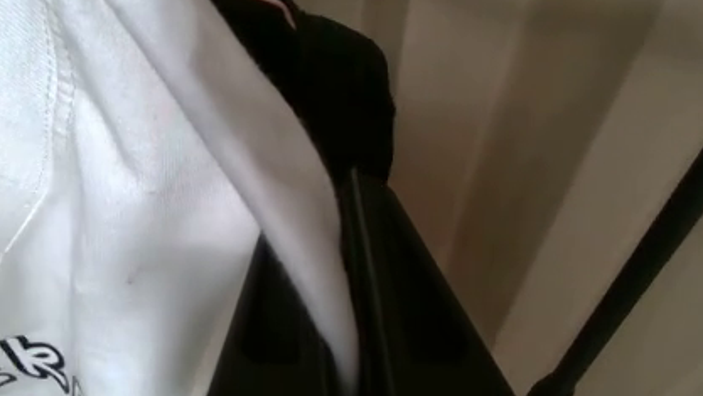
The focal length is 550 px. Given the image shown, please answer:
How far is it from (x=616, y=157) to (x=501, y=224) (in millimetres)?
163

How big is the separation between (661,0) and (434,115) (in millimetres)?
238

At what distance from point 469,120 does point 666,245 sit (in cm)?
30.8

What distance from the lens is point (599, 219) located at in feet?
2.08

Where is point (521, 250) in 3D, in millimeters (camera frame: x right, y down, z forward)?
(211, 67, 711)

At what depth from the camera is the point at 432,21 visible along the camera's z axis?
579mm

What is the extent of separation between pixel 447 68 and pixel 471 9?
0.07 metres

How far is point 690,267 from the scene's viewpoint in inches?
24.60

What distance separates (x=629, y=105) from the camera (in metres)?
0.55

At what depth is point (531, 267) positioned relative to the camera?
0.72 meters

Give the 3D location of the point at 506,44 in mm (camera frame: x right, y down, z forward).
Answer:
(151, -152, 564)

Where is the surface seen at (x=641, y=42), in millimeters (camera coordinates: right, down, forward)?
(253, -136, 511)

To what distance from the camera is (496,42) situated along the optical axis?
1.858 ft

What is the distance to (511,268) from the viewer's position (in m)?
0.74

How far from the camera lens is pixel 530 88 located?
1.901 ft

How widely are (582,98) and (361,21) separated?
0.24 metres

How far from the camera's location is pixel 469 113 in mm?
625

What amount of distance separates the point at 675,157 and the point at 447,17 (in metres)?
0.26
